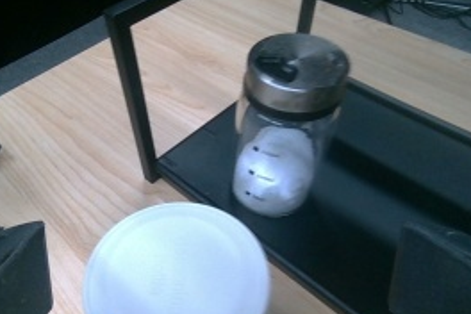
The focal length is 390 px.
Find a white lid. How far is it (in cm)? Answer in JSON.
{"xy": [177, 284], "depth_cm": 11.1}
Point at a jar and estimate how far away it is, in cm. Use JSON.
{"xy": [298, 65], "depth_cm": 19.8}
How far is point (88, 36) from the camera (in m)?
1.55
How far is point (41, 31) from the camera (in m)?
1.38
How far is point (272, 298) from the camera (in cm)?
25.0
